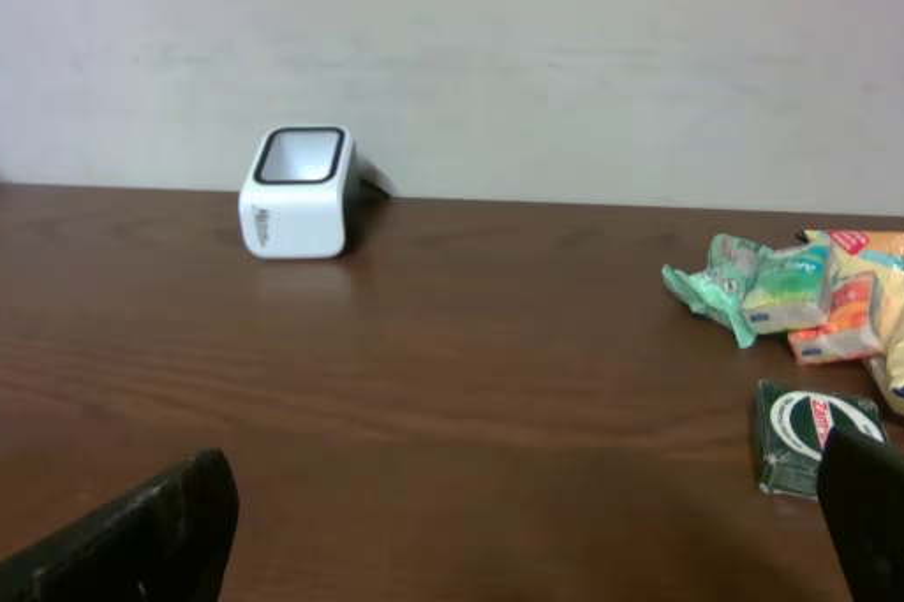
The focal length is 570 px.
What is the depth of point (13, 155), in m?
0.649
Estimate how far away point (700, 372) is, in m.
0.382
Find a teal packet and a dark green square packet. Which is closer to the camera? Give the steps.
Teal packet: pixel (709, 291), depth ≈ 41.9 cm
Dark green square packet: pixel (799, 414), depth ≈ 31.6 cm
Comparison: 31.6 < 41.9
Closer to the camera: dark green square packet
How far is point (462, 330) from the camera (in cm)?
41.9
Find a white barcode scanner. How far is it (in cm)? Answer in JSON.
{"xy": [298, 198], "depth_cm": 47.7}
